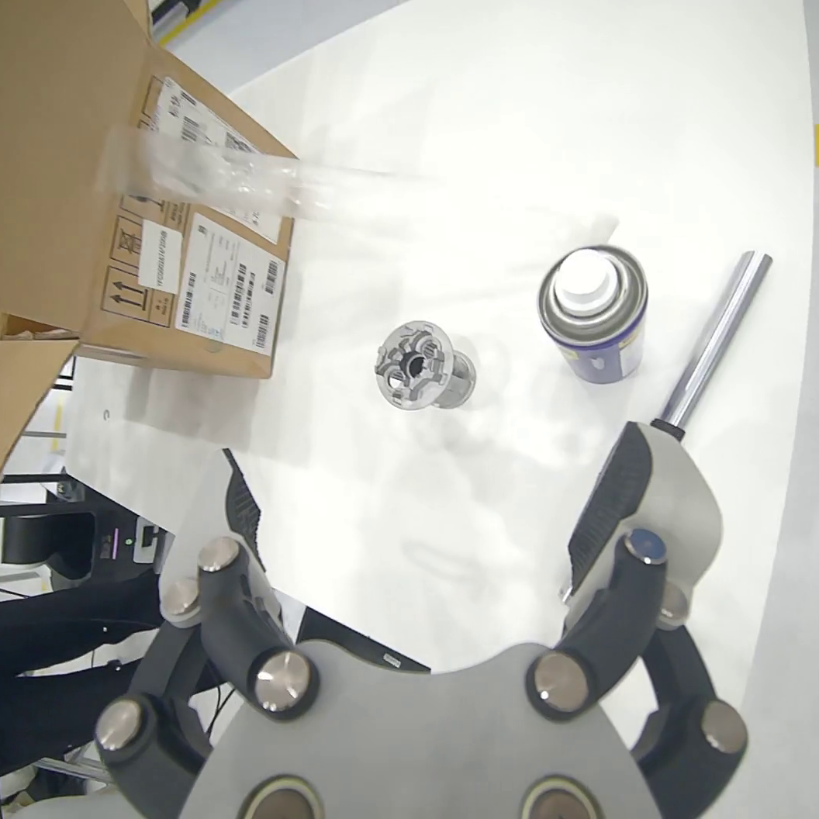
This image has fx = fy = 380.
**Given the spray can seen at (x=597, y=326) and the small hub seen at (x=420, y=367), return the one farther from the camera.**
The small hub is further.

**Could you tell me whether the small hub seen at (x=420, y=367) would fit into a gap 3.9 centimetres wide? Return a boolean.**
False

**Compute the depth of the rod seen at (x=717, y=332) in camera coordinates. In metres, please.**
It's 0.206 metres away.

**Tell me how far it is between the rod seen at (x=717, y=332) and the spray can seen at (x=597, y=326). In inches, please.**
Roughly 4.2 inches.

